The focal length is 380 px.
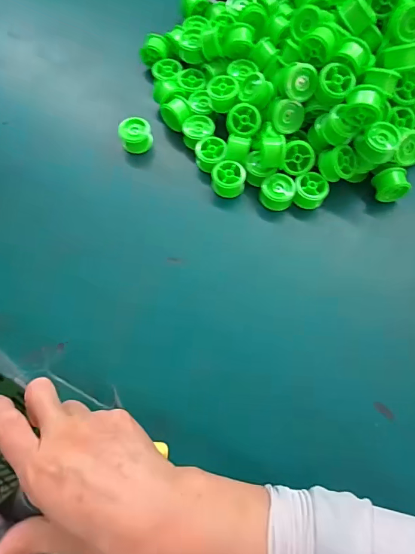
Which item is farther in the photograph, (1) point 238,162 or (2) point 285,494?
(1) point 238,162

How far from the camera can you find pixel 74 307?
1.206ft

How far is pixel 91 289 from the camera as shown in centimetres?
37.4

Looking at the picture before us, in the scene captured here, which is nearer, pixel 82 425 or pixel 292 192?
pixel 82 425

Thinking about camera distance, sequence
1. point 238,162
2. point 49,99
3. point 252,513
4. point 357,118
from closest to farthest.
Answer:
point 252,513, point 357,118, point 238,162, point 49,99

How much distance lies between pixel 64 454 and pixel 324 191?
1.067 ft

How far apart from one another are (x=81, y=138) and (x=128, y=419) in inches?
13.22

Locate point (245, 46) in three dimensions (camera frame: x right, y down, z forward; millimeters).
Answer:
(42, -252, 411)

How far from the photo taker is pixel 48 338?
0.356 metres

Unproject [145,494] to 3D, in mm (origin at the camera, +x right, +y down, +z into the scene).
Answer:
(-39, 134, 232)

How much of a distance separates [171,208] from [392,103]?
247 millimetres

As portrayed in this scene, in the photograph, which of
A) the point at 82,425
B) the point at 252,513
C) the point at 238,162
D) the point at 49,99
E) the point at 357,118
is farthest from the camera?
the point at 49,99

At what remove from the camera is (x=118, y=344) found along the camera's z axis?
368mm

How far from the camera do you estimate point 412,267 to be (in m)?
0.386

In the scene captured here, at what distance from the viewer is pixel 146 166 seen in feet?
1.413

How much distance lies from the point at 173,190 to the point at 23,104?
227 millimetres

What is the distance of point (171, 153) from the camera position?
432 mm

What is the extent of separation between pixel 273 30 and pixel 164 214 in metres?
0.233

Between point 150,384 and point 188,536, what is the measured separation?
0.525 feet

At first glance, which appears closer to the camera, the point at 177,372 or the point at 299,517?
the point at 299,517

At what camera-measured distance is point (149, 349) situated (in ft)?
1.234

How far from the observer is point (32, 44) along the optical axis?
0.488 meters

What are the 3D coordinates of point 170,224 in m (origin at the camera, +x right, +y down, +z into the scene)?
(-0.040, -0.057, 0.403)
